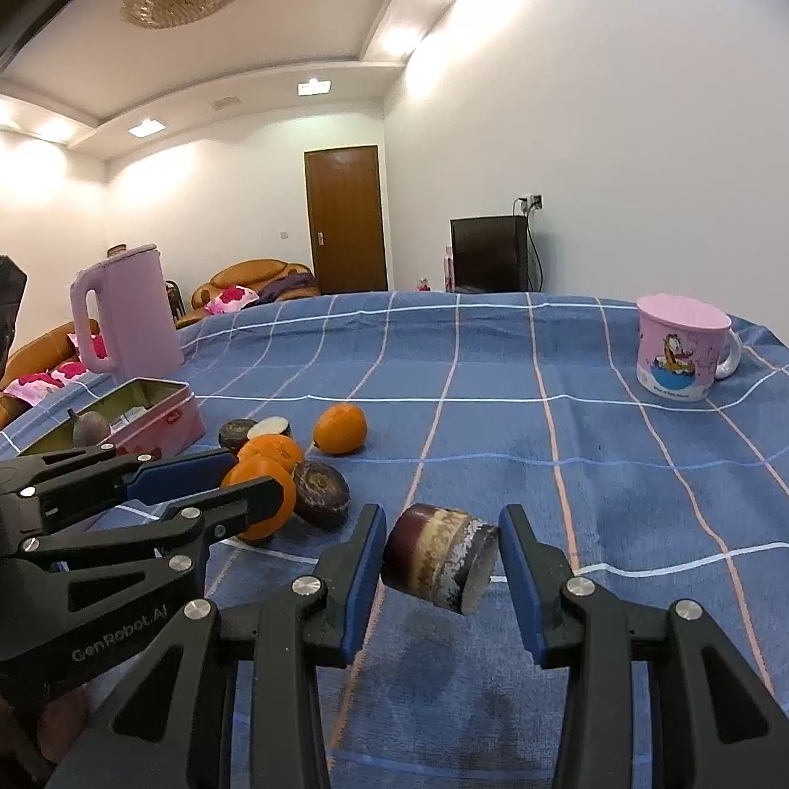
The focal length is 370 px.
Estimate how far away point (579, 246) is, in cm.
131.6
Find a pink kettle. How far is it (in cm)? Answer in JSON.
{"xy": [136, 324], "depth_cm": 41.1}
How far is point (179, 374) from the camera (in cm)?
45.6
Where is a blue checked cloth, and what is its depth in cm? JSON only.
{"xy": [740, 541], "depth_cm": 14.6}
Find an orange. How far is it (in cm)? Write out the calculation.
Location: (342, 425)
Edges: (340, 403), (340, 454)
Size in pixels = 454 - 403 = 51 px
Real size: about 3.6 cm
Distance = focal length * real size / size in pixels = 370 * 3.6 / 51 = 26.1 cm
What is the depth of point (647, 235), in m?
0.975
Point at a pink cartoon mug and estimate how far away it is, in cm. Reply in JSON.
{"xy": [683, 332], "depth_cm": 27.2}
